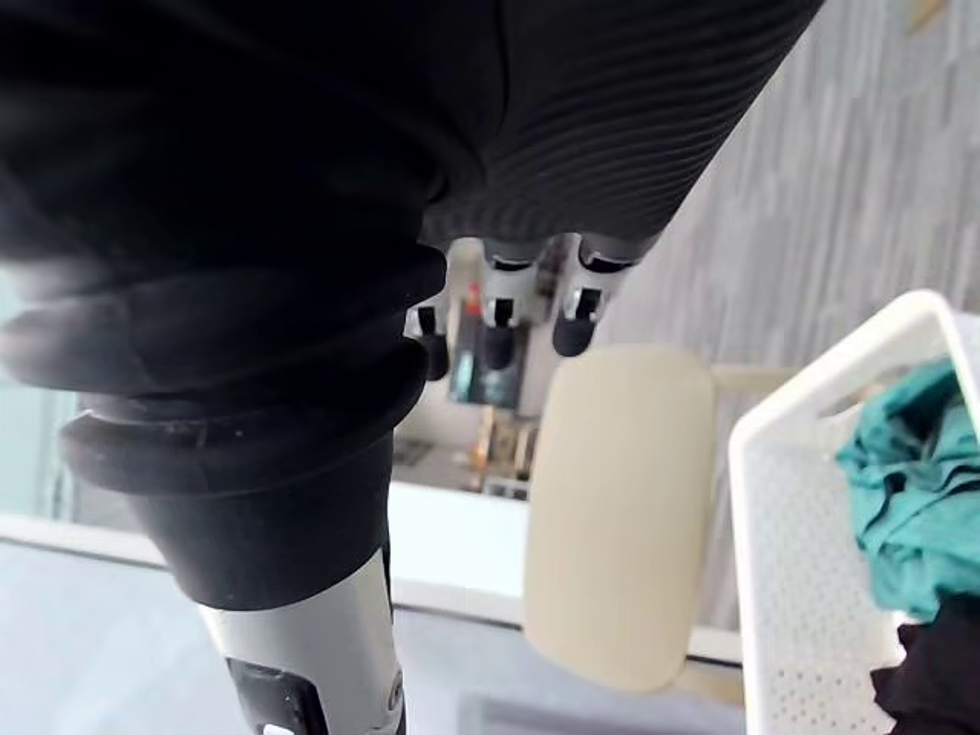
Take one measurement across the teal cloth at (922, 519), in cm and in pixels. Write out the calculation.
Physical size: about 15.2 cm
Edge pixels: (893, 386), (940, 597)
Size in pixels = sqrt((940 - 893)^2 + (597 - 386)^2) = 216 px
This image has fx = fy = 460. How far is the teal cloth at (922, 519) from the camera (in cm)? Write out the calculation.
Distance = focal length * physical size / size in pixels = 460 * 15.2 / 216 = 32.4 cm
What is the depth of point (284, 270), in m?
0.050
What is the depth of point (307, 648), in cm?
7.2
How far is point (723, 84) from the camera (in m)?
0.059
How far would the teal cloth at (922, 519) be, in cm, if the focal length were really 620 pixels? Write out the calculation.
Distance = focal length * physical size / size in pixels = 620 * 15.2 / 216 = 43.6 cm
